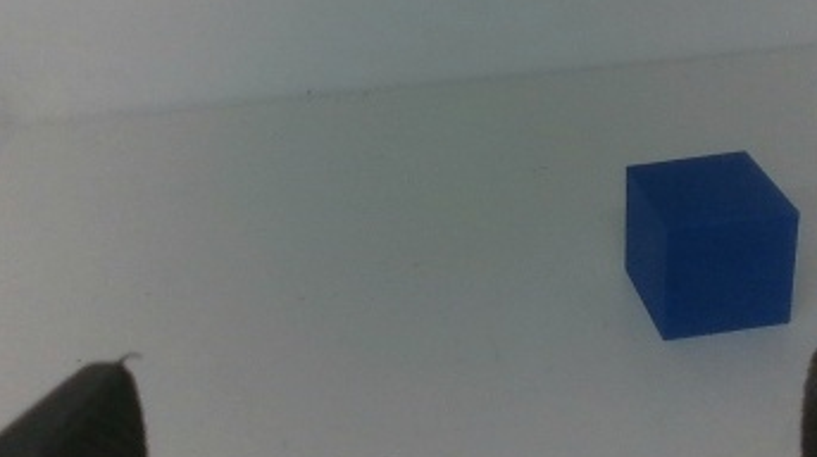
Determine how far the end effector tips are from the blue cube at pixel <711, 241>.
A: 21.6 in
B: 41.5 in
C: 5.8 in
D: 11.2 in
Answer: D
